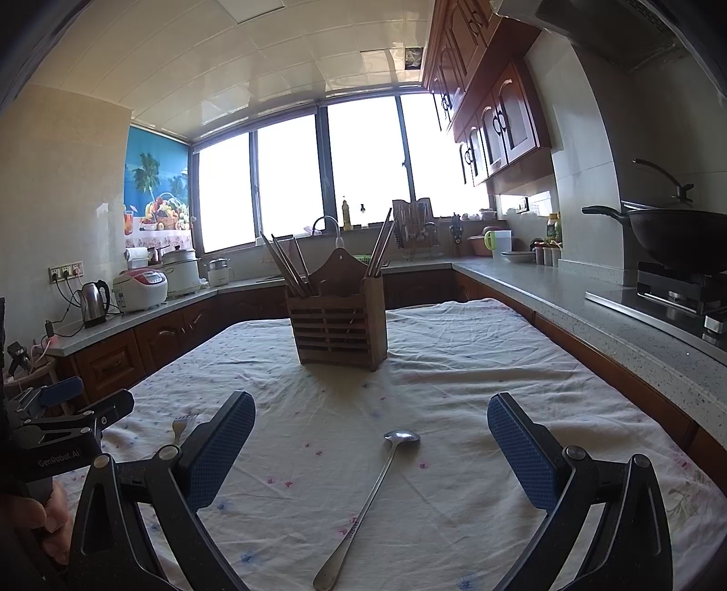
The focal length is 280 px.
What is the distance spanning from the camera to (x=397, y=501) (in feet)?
0.548

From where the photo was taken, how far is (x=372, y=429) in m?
0.259

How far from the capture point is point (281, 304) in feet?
4.896

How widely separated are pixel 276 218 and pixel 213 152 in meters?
0.954

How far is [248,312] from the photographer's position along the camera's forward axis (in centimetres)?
153.1

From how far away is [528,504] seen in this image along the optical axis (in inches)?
5.23

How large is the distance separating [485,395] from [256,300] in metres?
1.453

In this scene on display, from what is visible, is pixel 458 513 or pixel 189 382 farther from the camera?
pixel 189 382

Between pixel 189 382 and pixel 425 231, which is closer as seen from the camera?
pixel 189 382

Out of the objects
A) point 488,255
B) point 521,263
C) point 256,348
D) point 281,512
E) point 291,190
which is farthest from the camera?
point 291,190

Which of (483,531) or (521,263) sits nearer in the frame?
(483,531)

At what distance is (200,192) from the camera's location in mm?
2029

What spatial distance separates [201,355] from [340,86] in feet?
7.058

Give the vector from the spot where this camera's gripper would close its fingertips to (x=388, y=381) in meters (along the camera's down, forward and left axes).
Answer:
(0.055, 0.229, -0.024)

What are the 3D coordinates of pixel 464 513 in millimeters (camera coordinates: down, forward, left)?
(136, 144, -64)

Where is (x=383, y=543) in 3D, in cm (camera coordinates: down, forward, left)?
(14.6, 13.1, -0.9)

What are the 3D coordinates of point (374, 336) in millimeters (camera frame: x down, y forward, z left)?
(35, 397, -7)

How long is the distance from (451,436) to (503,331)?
11.92 inches

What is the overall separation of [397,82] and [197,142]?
6.015 ft

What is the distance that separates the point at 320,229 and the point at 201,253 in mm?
1167

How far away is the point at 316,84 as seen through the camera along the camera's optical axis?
5.125ft

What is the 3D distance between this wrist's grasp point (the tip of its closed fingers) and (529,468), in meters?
0.080

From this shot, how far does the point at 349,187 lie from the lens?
1947mm

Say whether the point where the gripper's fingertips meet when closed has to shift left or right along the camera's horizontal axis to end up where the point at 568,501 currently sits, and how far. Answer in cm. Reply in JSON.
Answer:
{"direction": "right", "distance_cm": 4.7}

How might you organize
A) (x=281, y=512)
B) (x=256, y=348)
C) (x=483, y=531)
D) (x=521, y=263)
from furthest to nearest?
(x=521, y=263), (x=256, y=348), (x=281, y=512), (x=483, y=531)

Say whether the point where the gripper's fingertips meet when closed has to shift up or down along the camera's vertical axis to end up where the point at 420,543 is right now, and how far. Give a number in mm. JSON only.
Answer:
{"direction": "down", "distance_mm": 107}

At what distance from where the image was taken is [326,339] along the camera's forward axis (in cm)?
41.7
